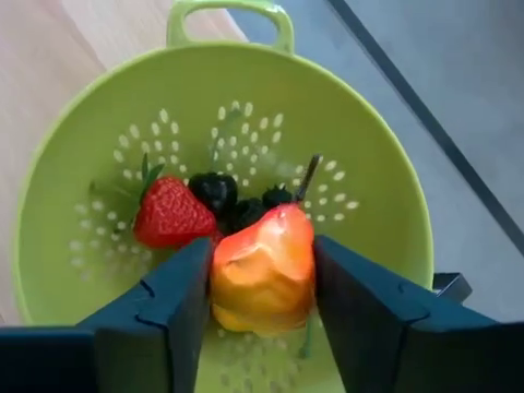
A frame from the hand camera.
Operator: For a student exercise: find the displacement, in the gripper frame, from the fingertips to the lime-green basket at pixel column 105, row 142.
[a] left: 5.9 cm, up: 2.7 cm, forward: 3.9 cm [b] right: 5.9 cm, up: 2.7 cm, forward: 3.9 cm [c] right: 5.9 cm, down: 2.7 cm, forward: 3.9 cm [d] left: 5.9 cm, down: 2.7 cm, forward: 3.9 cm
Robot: a
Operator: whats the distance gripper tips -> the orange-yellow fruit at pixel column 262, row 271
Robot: 1.4 cm
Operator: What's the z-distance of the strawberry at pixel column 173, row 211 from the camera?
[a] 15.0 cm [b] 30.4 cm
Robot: a
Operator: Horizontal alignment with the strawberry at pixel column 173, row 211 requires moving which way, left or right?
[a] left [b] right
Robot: a
